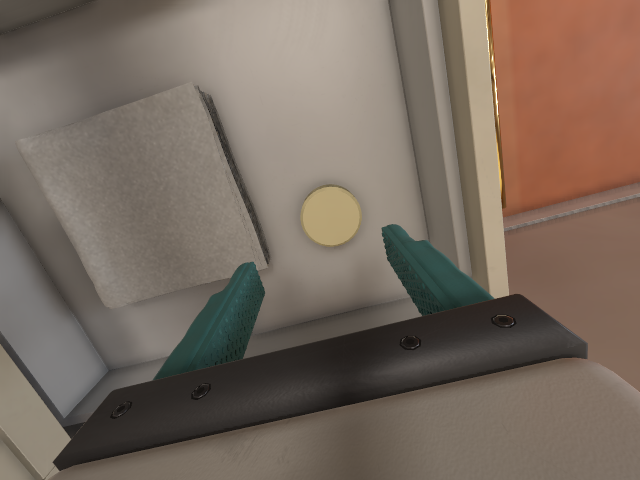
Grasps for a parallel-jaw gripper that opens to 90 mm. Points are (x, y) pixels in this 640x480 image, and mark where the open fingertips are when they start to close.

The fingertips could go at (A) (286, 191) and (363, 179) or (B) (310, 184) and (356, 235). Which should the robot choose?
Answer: B

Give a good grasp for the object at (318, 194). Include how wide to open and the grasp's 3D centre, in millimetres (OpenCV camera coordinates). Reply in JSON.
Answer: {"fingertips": [[293, 220], [367, 206]], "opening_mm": 90, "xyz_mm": [12, -32, 344]}

